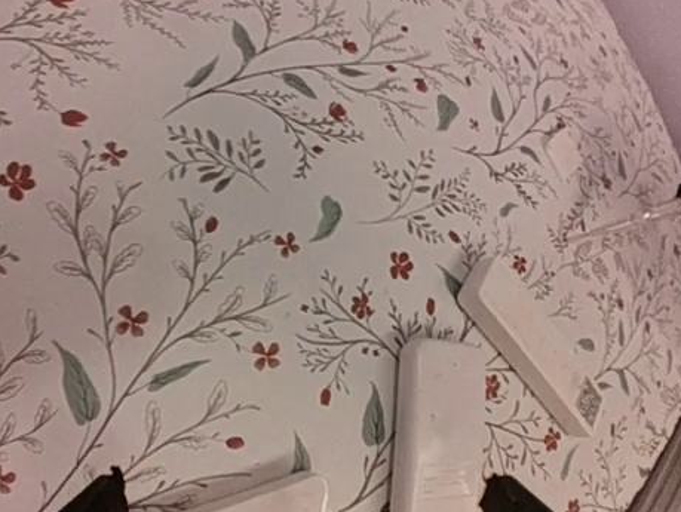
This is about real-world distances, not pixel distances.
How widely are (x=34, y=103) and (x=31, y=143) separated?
0.021 metres

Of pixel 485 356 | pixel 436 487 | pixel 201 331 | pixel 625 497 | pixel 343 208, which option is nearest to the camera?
pixel 201 331

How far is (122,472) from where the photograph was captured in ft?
0.589

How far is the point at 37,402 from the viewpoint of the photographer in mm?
169

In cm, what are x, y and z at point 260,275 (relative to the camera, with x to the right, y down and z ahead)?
(-3.7, 0.9, 23.3)

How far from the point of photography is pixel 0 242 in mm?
175

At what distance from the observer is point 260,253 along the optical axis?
0.236 m

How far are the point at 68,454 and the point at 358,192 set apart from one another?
0.193 metres

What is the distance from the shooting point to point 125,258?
0.202 meters

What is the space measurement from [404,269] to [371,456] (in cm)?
10.2

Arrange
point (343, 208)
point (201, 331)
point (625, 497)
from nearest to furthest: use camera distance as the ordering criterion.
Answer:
1. point (201, 331)
2. point (343, 208)
3. point (625, 497)

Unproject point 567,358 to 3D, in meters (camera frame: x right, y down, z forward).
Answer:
(0.149, 0.067, 0.305)

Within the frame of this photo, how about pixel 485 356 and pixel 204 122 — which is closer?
pixel 204 122

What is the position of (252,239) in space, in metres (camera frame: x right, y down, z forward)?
(-0.041, -0.008, 0.235)

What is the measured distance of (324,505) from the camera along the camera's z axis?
8.48 inches

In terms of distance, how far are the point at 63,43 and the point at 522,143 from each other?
321mm

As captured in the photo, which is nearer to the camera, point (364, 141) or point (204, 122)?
point (204, 122)

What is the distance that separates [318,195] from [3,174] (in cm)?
15.4

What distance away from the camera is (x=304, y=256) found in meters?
0.247

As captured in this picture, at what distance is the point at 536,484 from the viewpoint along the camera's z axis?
0.296m

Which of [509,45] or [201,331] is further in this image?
[509,45]

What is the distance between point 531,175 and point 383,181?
14.6 cm

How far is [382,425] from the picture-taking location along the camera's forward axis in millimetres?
247
